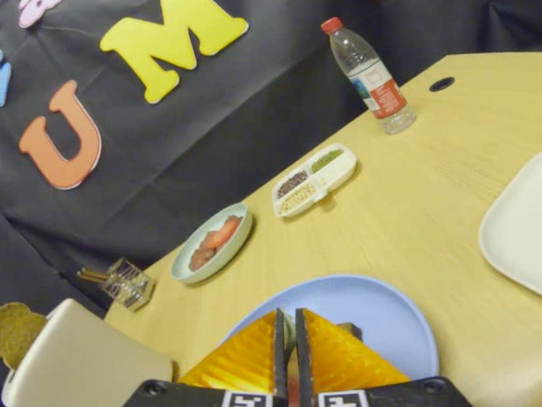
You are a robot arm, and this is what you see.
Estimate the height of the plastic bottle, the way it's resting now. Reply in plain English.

I'd say 22.2 cm.

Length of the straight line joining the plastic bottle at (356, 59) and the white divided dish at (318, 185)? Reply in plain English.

Just about 23.4 cm.

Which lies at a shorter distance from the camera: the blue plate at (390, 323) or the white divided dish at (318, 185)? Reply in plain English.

The nearer one is the blue plate.

